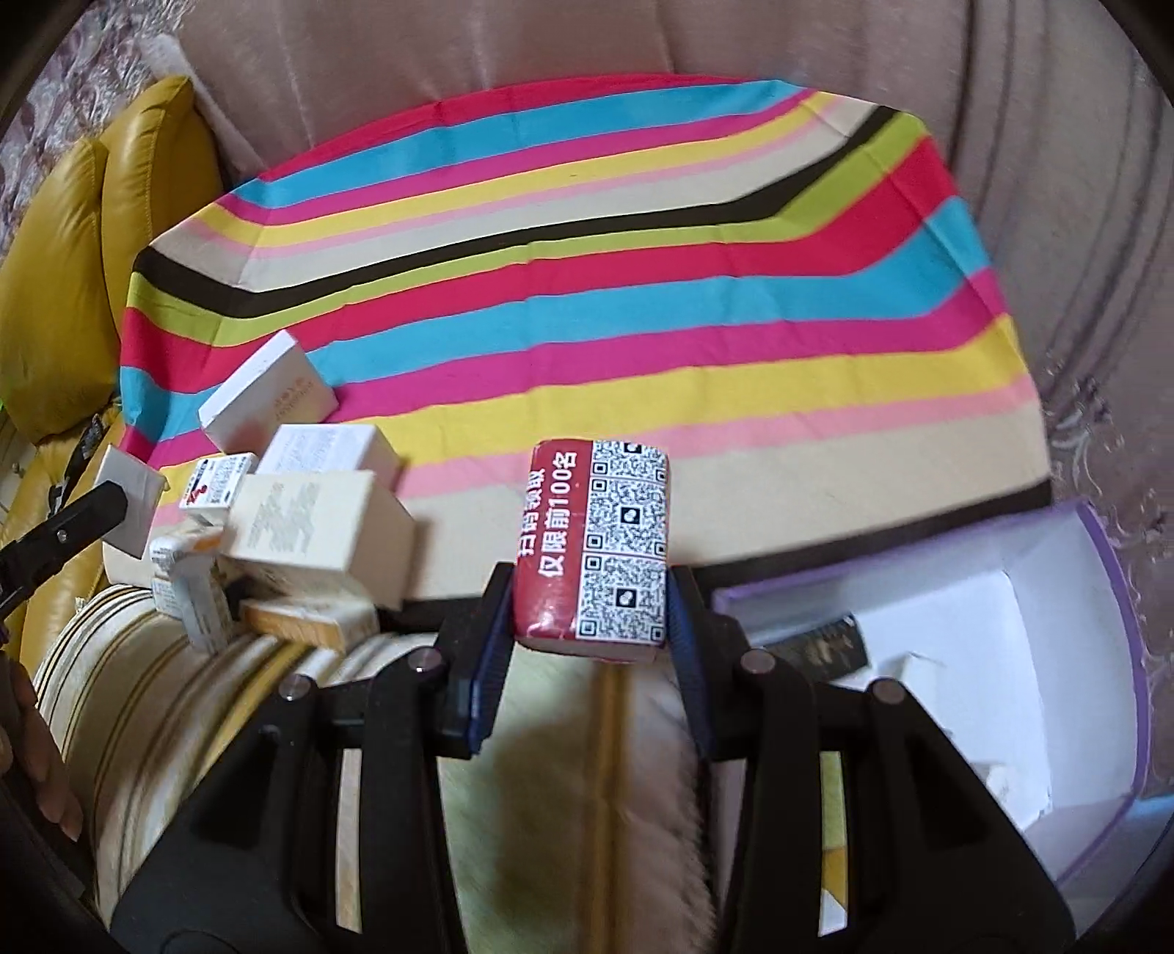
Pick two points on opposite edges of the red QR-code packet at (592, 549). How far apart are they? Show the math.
True span: about 3.7 cm
Edge pixels: (518, 548), (666, 551)
Apparent span = sqrt((666 - 518)^2 + (551 - 548)^2) = 148 px
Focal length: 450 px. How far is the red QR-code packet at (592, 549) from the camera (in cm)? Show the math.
Depth = focal length * true span / apparent span = 450 * 3.7 / 148 = 11.2 cm
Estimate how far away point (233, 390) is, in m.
0.220
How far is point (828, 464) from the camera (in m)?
0.221
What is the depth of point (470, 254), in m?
0.408
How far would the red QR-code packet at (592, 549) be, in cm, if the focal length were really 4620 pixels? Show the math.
Depth = focal length * true span / apparent span = 4620 * 3.7 / 148 = 115.5 cm
